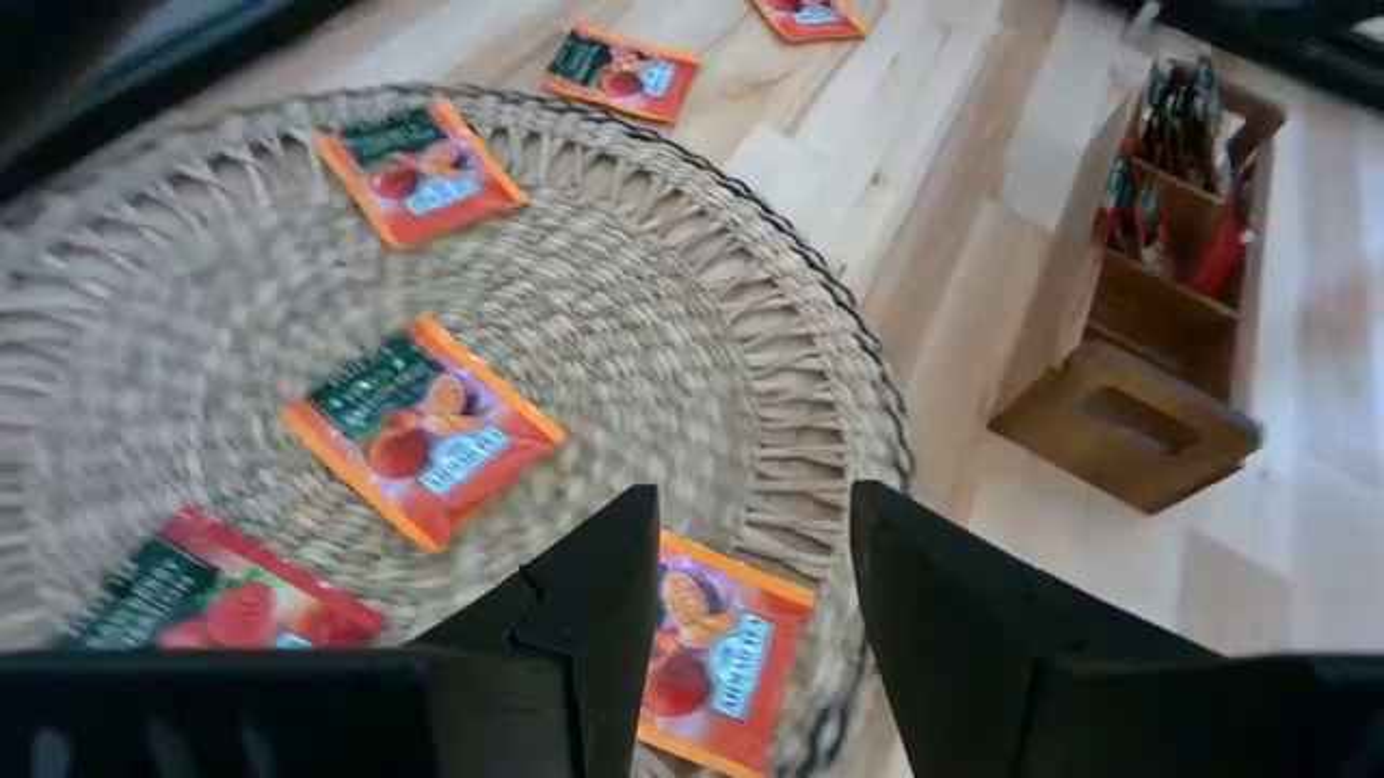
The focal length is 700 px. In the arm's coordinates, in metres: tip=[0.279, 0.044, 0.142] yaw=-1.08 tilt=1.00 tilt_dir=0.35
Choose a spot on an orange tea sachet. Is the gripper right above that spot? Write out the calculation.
Orange tea sachet: at (420, 428)
Going straight down, the gripper lands at: (641, 713)
Offset right in the image: about -0.083 m
Offset up in the image: about 0.087 m
Image right, in the arm's axes = (cos(yaw), sin(yaw)) = (cos(-1.08), sin(-1.08)) = (0.471, -0.882)
Image up, in the arm's axes = (-sin(yaw), cos(yaw)) = (0.882, 0.471)
Move = offset right * image right + offset up * image up = -0.083 * (0.471, -0.882) + 0.087 * (0.882, 0.471) = (0.038, 0.114) m
Target = tip + move = (0.279, 0.044) + (0.038, 0.114) = (0.317, 0.158) m
Length of the move = sqrt(0.038^2 + 0.114^2) = 0.120 m
Lined up (within 0.02 m)? 0.120 >= 0.02, so no
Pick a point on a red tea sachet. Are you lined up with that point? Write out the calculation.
Red tea sachet: at (613, 72)
Going straight down, the gripper lands at: (641, 713)
Offset right in the image: about -0.032 m
Offset up in the image: about 0.323 m
Image right, in the arm's axes = (cos(yaw), sin(yaw)) = (cos(-1.08), sin(-1.08)) = (0.471, -0.882)
Image up, in the arm's axes = (-sin(yaw), cos(yaw)) = (0.882, 0.471)
Move = offset right * image right + offset up * image up = -0.032 * (0.471, -0.882) + 0.323 * (0.882, 0.471) = (0.270, 0.180) m
Target = tip + move = (0.279, 0.044) + (0.270, 0.180) = (0.549, 0.224) m
Length of the move = sqrt(0.270^2 + 0.180^2) = 0.324 m
Lined up (within 0.02 m)? 0.324 >= 0.02, so no
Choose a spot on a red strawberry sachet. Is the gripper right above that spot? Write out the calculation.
Red strawberry sachet: at (204, 593)
Going straight down, the gripper lands at: (641, 713)
Offset right in the image: about -0.133 m
Offset up in the image: about 0.027 m
Image right, in the arm's axes = (cos(yaw), sin(yaw)) = (cos(-1.08), sin(-1.08)) = (0.471, -0.882)
Image up, in the arm's axes = (-sin(yaw), cos(yaw)) = (0.882, 0.471)
Move = offset right * image right + offset up * image up = -0.133 * (0.471, -0.882) + 0.027 * (0.882, 0.471) = (-0.039, 0.130) m
Target = tip + move = (0.279, 0.044) + (-0.039, 0.130) = (0.240, 0.174) m
Length of the move = sqrt((-0.039)^2 + 0.130^2) = 0.136 m
Lined up (within 0.02 m)? 0.136 >= 0.02, so no
